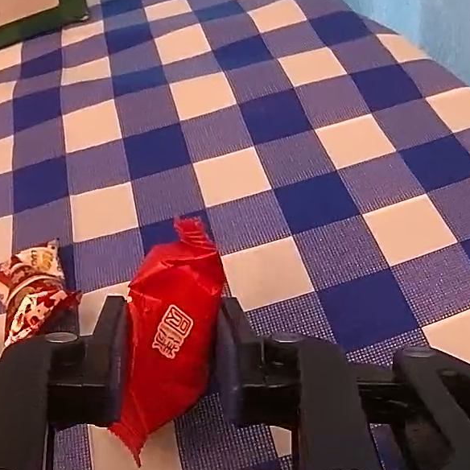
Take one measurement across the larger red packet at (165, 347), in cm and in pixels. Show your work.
Physical span: about 5.2 cm
Edges: (151, 432), (188, 219)
Span in pixels = sqrt((188 - 151)^2 + (432 - 219)^2) = 216 px
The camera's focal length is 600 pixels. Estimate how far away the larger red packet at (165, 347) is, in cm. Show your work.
Distance from the camera = focal length * physical span / span in pixels = 600 * 5.2 / 216 = 14.4 cm
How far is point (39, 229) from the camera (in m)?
0.26
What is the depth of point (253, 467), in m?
0.16
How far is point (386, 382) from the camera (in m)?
0.09
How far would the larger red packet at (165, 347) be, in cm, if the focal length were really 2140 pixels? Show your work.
Distance from the camera = focal length * physical span / span in pixels = 2140 * 5.2 / 216 = 51.5 cm
